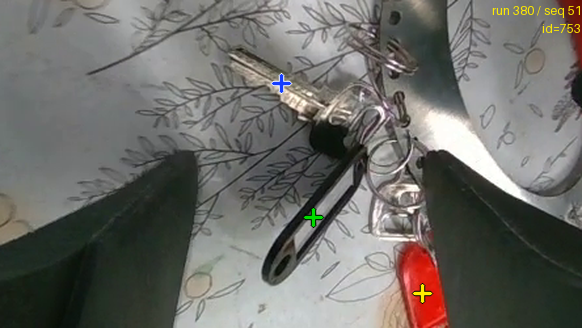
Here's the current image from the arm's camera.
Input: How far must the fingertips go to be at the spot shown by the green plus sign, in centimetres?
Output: 2.0
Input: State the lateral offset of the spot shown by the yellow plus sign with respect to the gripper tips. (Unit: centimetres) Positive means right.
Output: 3.8
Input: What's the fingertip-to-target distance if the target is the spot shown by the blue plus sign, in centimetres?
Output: 2.3
